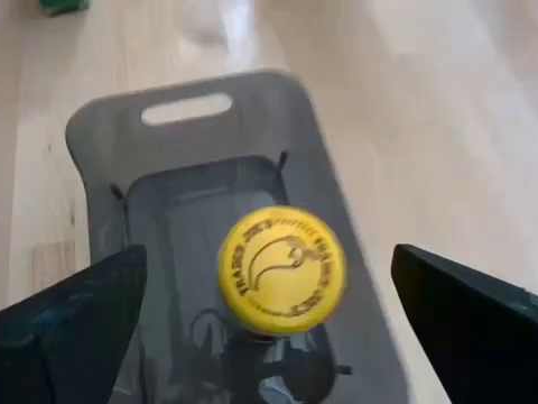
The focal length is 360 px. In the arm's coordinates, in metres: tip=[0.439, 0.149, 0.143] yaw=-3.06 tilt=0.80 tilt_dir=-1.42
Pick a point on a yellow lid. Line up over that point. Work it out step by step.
Yellow lid: pixel (283, 276)
Going straight down, the gripper lands at: (269, 280)
Gap right in the image: about 0.005 m
Gap up in the image: about 0.002 m
Image right, in the arm's axes = (cos(yaw), sin(yaw)) = (cos(-3.06), sin(-3.06)) = (-0.997, -0.082)
Image up, in the arm's axes = (-sin(yaw), cos(yaw)) = (0.082, -0.997)
Move = gap right * image right + gap up * image up = 0.005 * (-0.997, -0.082) + 0.002 * (0.082, -0.997) = (-0.005, -0.002) m
Target = tip + move = (0.439, 0.149) + (-0.005, -0.002) = (0.434, 0.147) m
Length of the move = sqrt((-0.005)^2 + (-0.002)^2) = 0.005 m
Already lined up (within 0.02 m)? 0.005 < 0.02, so yes
